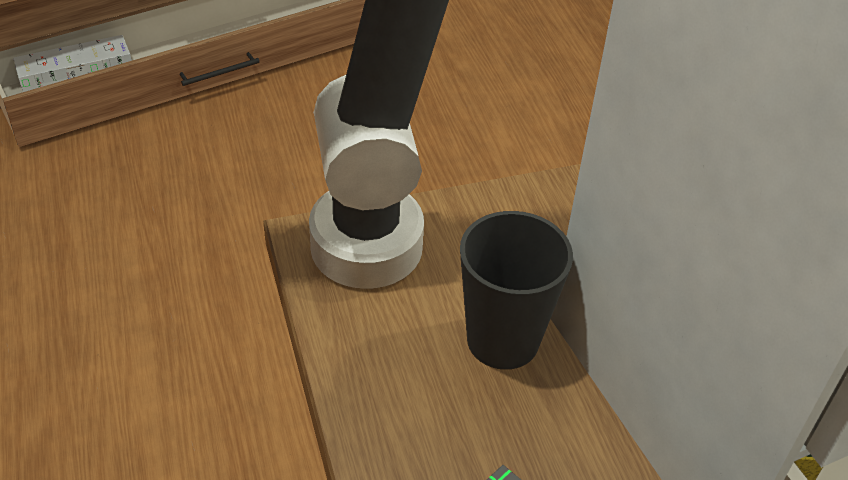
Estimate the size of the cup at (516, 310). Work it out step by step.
Real size ≈ 10.4 cm
Edge pixels: (516, 211), (516, 367)
Apparent size = 367 − 211 = 156 px
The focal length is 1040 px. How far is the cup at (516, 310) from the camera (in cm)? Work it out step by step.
Depth = focal length × real size / apparent size = 1040 × 10.4 / 156 = 69.3 cm
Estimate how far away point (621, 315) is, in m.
0.625
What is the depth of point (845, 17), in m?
0.393
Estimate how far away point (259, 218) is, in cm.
191.7
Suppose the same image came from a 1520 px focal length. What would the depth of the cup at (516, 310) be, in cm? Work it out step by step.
Depth = focal length × real size / apparent size = 1520 × 10.4 / 156 = 101.3 cm
